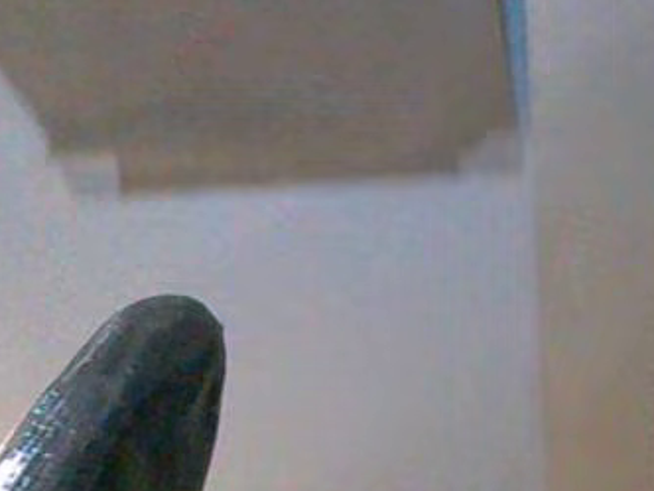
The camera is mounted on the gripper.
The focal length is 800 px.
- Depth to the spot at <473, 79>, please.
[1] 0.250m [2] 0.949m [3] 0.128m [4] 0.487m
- [4]
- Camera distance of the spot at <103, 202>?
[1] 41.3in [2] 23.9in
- [2]
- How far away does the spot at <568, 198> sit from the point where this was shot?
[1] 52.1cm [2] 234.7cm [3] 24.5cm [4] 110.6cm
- [1]
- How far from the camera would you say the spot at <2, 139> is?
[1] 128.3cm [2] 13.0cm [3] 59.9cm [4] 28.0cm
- [3]
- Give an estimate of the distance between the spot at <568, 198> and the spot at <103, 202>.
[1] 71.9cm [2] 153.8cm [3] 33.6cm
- [3]
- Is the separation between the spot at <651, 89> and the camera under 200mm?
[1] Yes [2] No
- [2]
